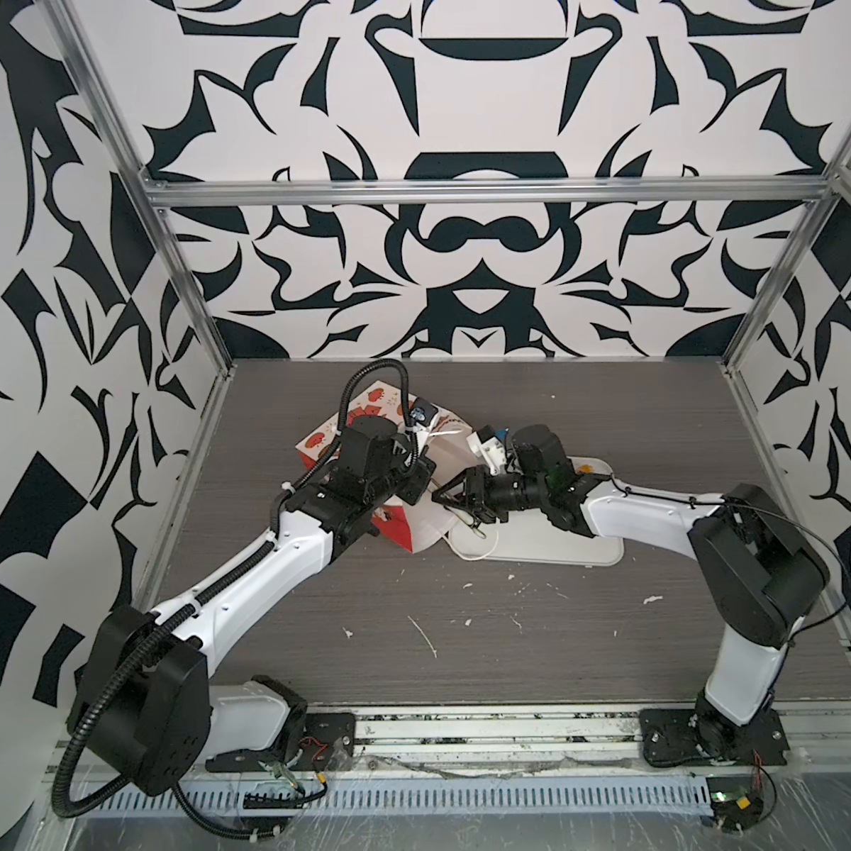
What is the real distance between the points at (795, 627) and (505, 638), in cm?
44.0
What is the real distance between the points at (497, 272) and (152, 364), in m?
0.692
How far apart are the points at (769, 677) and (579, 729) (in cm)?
29.3
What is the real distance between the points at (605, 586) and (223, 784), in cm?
62.5
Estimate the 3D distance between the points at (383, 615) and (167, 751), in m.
0.468
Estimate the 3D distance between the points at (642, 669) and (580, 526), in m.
0.293
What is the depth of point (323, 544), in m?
0.563
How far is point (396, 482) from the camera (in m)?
0.710
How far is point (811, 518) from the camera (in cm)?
102.2
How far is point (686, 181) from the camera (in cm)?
95.3
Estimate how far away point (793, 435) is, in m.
1.042
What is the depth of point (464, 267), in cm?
109.5
